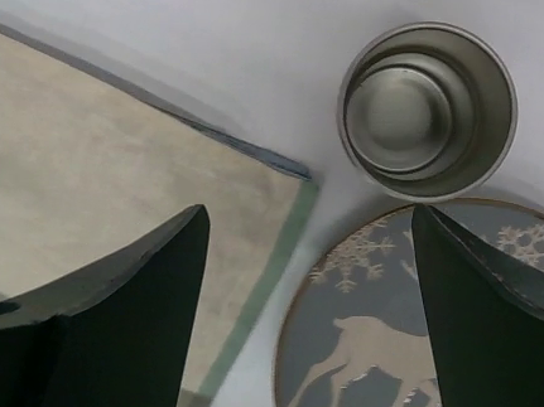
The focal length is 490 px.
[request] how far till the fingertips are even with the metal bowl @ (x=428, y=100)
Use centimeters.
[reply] 13.2 cm
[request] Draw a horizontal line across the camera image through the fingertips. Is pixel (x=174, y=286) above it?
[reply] no
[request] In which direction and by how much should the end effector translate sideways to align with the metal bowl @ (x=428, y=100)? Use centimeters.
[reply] right 7.0 cm
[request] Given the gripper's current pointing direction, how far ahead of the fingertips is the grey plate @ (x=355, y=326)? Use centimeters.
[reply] 2.6 cm
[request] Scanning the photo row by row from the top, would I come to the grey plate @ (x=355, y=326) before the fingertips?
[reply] no
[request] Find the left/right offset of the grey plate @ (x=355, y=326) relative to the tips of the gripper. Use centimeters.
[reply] right 2.6 cm
